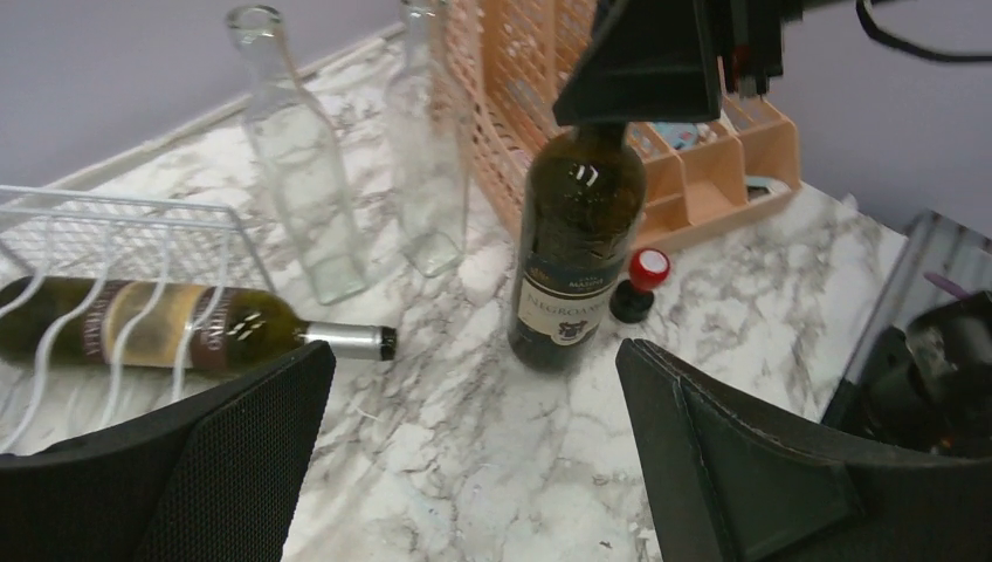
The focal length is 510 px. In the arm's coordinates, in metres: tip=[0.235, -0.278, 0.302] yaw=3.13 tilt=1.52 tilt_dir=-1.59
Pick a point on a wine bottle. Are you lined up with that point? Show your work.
Wine bottle: at (584, 198)
Spot straight below the gripper: (456, 542)
Offset right in the picture: about 0.060 m
Offset up in the picture: about 0.133 m
Picture right, in the arm's axes = (cos(yaw), sin(yaw)) = (cos(3.13), sin(3.13)) = (-1.000, 0.012)
Picture up, in the arm's axes = (-sin(yaw), cos(yaw)) = (-0.012, -1.000)
Move = offset right * picture right + offset up * picture up = 0.060 * (-1.000, 0.012) + 0.133 * (-0.012, -1.000) = (-0.062, -0.132) m
Target = tip + move = (0.235, -0.278) + (-0.062, -0.132) = (0.173, -0.410) m
Distance to move = sqrt((-0.062)^2 + (-0.132)^2) = 0.146 m
Lined up (within 0.02 m)? 0.146 >= 0.02, so no
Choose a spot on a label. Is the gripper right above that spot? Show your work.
Label: at (566, 293)
Spot straight below the gripper: (456, 542)
Offset right in the picture: about 0.065 m
Offset up in the picture: about 0.124 m
Picture right, in the arm's axes = (cos(yaw), sin(yaw)) = (cos(3.13), sin(3.13)) = (-1.000, 0.012)
Picture up, in the arm's axes = (-sin(yaw), cos(yaw)) = (-0.012, -1.000)
Move = offset right * picture right + offset up * picture up = 0.065 * (-1.000, 0.012) + 0.124 * (-0.012, -1.000) = (-0.066, -0.123) m
Target = tip + move = (0.235, -0.278) + (-0.066, -0.123) = (0.169, -0.401) m
Distance to move = sqrt((-0.066)^2 + (-0.123)^2) = 0.140 m
Lined up (within 0.02 m)? 0.140 >= 0.02, so no
